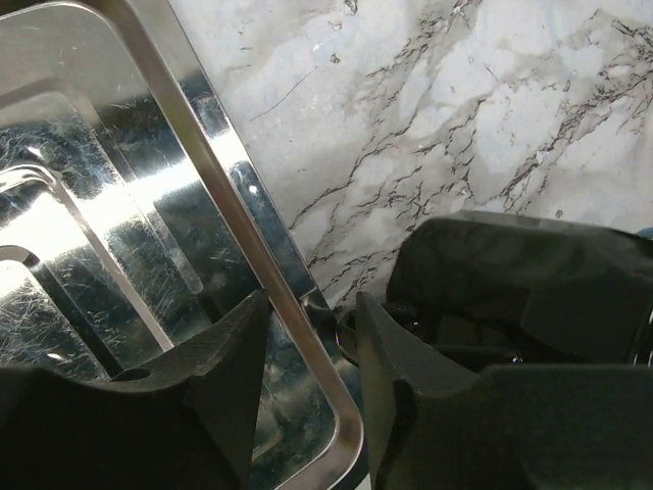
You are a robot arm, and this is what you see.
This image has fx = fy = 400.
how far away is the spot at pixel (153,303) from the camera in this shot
Approximately 6.3 inches.
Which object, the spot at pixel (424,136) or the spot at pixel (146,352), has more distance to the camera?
The spot at pixel (424,136) is farther.
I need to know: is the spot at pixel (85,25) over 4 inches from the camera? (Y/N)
Y
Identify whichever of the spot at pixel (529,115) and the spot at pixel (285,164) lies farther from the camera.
It would be the spot at pixel (529,115).
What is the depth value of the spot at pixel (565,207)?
Somewhere near 9.4 inches.
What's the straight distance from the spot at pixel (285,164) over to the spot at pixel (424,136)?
About 2.9 inches apart.
